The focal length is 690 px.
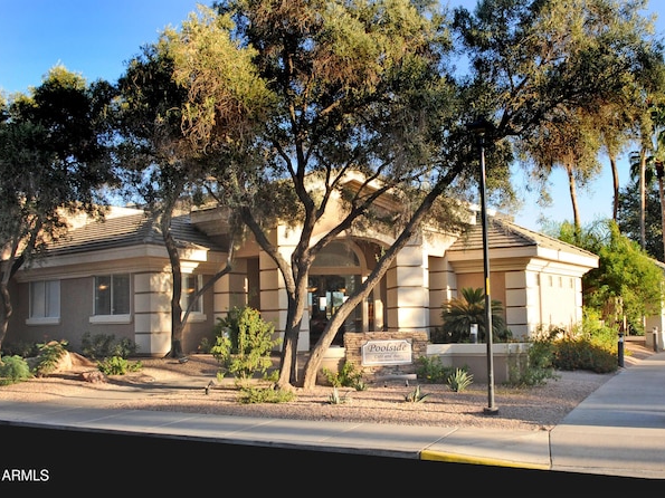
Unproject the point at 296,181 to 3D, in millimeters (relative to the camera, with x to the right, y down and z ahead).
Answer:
(-802, -1514, 15358)

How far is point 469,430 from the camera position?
10.6 m

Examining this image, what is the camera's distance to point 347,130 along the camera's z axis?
48.7 ft

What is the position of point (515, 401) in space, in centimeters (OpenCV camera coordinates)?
(355, 296, 1336)

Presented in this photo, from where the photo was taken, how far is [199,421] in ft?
39.8

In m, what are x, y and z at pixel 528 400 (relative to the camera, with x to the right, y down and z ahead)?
(3.84, 2.97, 13.52)

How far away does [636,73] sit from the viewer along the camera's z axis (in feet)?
44.6

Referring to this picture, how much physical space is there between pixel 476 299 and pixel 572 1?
9.95 metres

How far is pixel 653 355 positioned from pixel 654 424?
16.7 m

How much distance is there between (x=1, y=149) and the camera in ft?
54.5

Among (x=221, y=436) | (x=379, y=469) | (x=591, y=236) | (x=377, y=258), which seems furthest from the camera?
(x=591, y=236)

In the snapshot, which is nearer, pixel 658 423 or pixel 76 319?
pixel 658 423

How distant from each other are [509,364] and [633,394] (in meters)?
2.60

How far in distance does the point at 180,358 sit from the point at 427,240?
8.36m

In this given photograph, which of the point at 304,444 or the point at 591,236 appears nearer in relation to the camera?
the point at 304,444

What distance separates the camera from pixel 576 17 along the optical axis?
44.3 ft

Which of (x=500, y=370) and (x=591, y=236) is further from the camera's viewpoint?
(x=591, y=236)

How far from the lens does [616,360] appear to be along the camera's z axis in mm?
20903

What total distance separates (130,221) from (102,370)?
9031mm

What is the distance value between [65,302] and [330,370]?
12.3 metres

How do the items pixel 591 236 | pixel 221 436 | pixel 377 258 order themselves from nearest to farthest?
pixel 221 436 → pixel 377 258 → pixel 591 236

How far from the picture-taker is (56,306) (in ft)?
81.1

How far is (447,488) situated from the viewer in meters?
7.49
